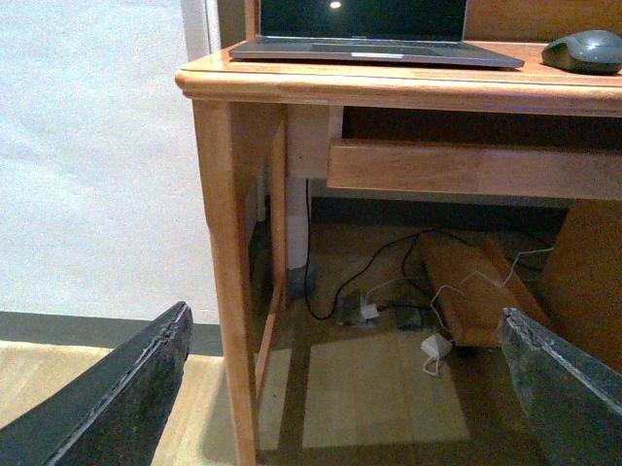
EE-frame delta to the mouse at [584, 49] = Right 266 mm; up 41 mm; forward 350 mm.
